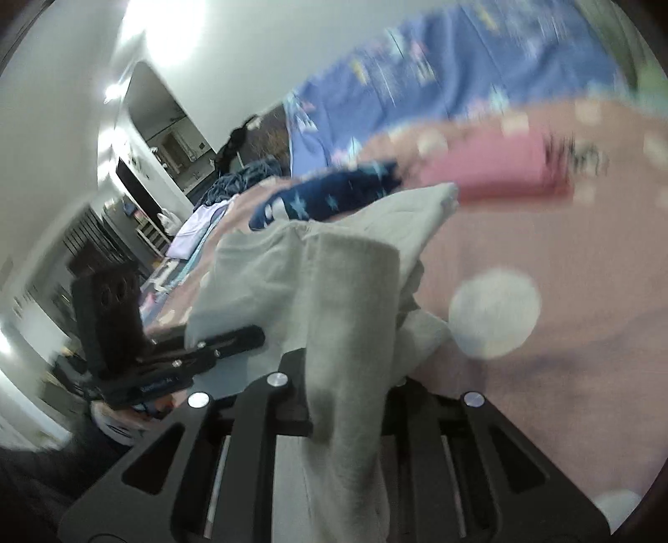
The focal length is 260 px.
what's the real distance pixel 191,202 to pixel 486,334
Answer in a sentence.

The distance from pixel 191,202 to pixel 486,334 is 350.2 centimetres.

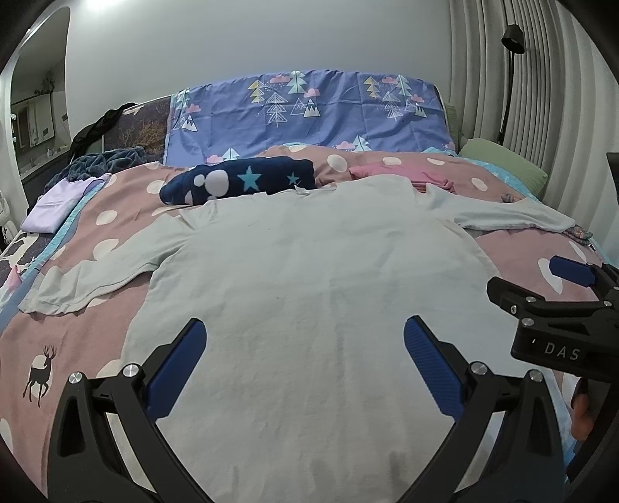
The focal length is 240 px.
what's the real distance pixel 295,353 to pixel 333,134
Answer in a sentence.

The distance from pixel 295,353 to pixel 333,134 is 103.2 centimetres.

